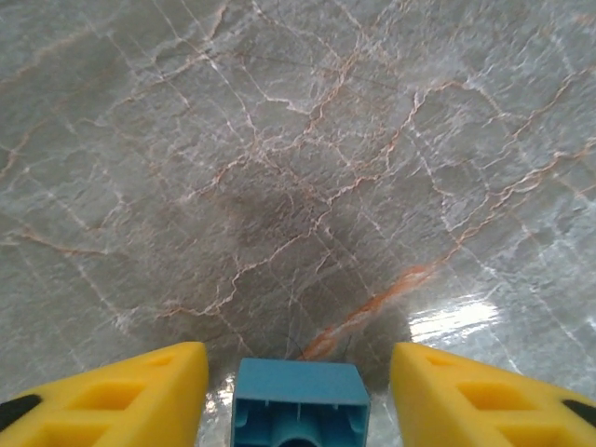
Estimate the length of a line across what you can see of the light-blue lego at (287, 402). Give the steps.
Physical span ≈ 3.2 cm
Endpoints: (233, 402), (369, 402)
Apparent span = 369 − 233 = 136 px
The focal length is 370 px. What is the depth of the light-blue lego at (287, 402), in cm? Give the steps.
Distance = focal length × physical span ÷ apparent span = 370 × 3.2 ÷ 136 = 8.7 cm
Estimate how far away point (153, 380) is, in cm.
7.0
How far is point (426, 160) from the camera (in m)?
0.103
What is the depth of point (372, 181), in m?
0.103
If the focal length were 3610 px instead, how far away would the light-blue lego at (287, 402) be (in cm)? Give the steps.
Distance = focal length × physical span ÷ apparent span = 3610 × 3.2 ÷ 136 = 84.9 cm
